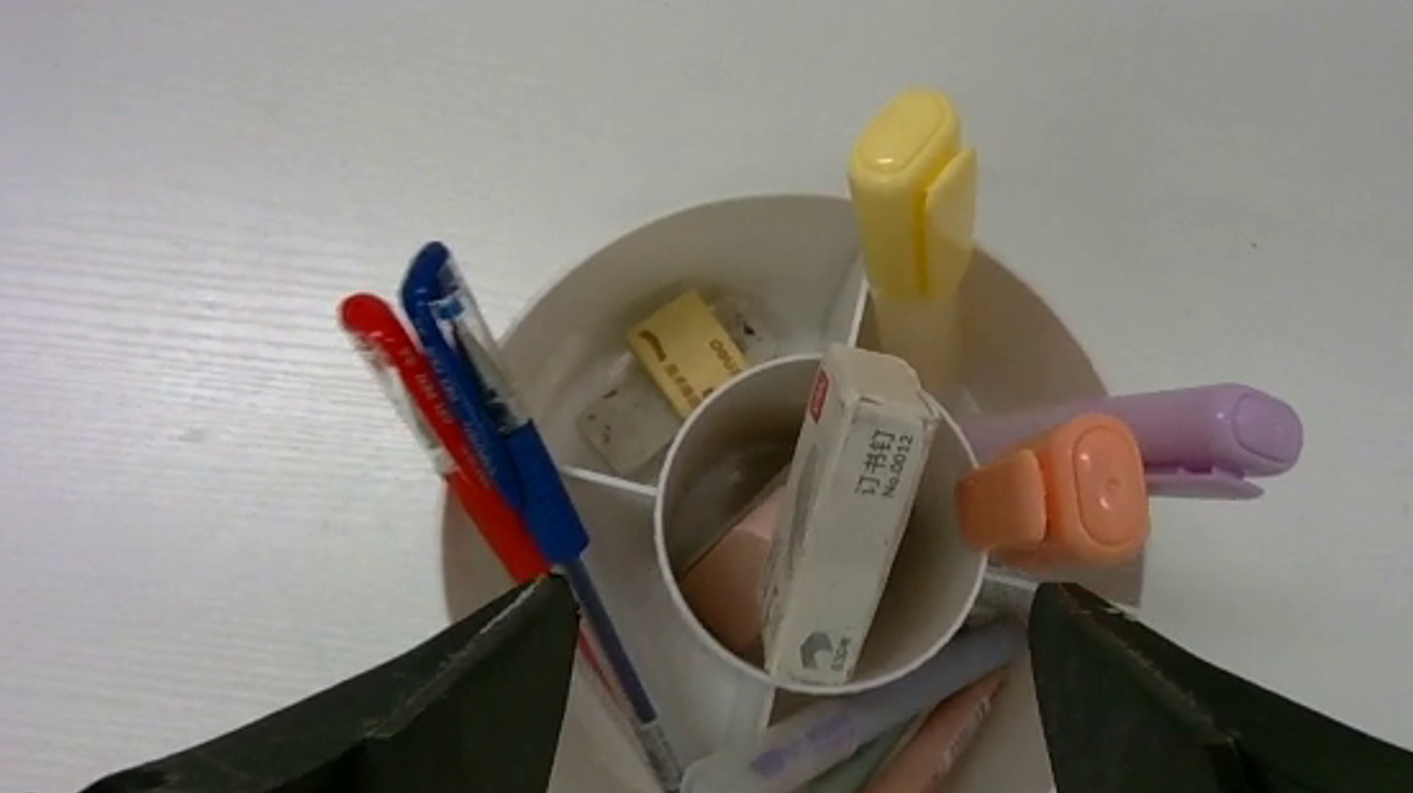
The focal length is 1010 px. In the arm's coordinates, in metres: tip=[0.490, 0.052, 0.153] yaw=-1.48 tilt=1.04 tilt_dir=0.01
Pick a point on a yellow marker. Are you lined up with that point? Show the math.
Yellow marker: pixel (911, 162)
Where the gripper would land, going straight down: (775, 608)
Offset right in the picture ≈ 0.020 m
Offset up in the picture ≈ 0.072 m
Picture right, in the arm's axes = (cos(yaw), sin(yaw)) = (cos(-1.48), sin(-1.48)) = (0.091, -0.996)
Picture up, in the arm's axes = (-sin(yaw), cos(yaw)) = (0.996, 0.091)
Move = offset right × picture right + offset up × picture up = 0.020 × (0.091, -0.996) + 0.072 × (0.996, 0.091) = (0.074, -0.013) m
New position = tip + move = (0.490, 0.052) + (0.074, -0.013) = (0.564, 0.039) m
Length of the move = √(0.074² + (-0.013)²) = 0.075 m
Lined up (within 0.02 m)? 0.075 ≥ 0.02, so no
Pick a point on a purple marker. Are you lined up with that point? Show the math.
Purple marker: pixel (1219, 437)
Where the gripper would land, going straight down: (775, 608)
Offset right in the picture ≈ 0.070 m
Offset up in the picture ≈ 0.027 m
Picture right, in the arm's axes = (cos(yaw), sin(yaw)) = (cos(-1.48), sin(-1.48)) = (0.091, -0.996)
Picture up, in the arm's axes = (-sin(yaw), cos(yaw)) = (0.996, 0.091)
Move = offset right × picture right + offset up × picture up = 0.070 × (0.091, -0.996) + 0.027 × (0.996, 0.091) = (0.033, -0.067) m
New position = tip + move = (0.490, 0.052) + (0.033, -0.067) = (0.523, -0.015) m
Length of the move = √(0.033² + (-0.067)²) = 0.075 m
Lined up (within 0.02 m)? 0.075 ≥ 0.02, so no
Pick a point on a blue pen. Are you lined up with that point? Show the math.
Blue pen: pixel (442, 311)
Where the gripper would land, going straight down: (775, 608)
Offset right in the picture ≈ -0.059 m
Offset up in the picture ≈ 0.052 m
Picture right, in the arm's axes = (cos(yaw), sin(yaw)) = (cos(-1.48), sin(-1.48)) = (0.091, -0.996)
Picture up, in the arm's axes = (-sin(yaw), cos(yaw)) = (0.996, 0.091)
Move = offset right × picture right + offset up × picture up = -0.059 × (0.091, -0.996) + 0.052 × (0.996, 0.091) = (0.046, 0.063) m
New position = tip + move = (0.490, 0.052) + (0.046, 0.063) = (0.536, 0.115) m
Length of the move = √(0.046² + 0.063²) = 0.078 m
Lined up (within 0.02 m)? 0.078 ≥ 0.02, so no
